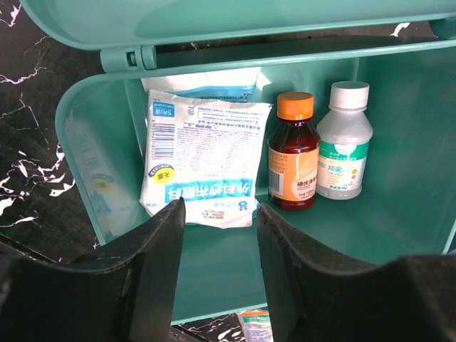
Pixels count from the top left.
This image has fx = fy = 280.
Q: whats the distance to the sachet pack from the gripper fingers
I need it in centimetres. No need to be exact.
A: 8
